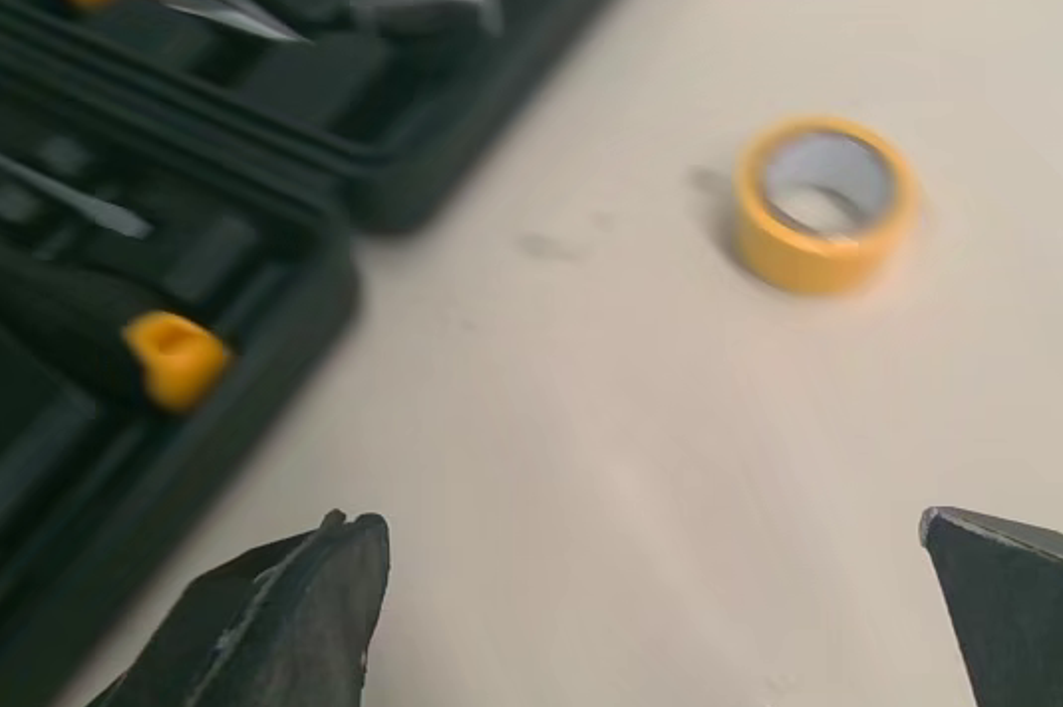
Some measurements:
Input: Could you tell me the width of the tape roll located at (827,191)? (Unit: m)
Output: 0.045 m
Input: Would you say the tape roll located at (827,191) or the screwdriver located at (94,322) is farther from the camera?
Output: the tape roll
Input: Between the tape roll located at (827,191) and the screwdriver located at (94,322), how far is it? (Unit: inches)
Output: 7.4 in
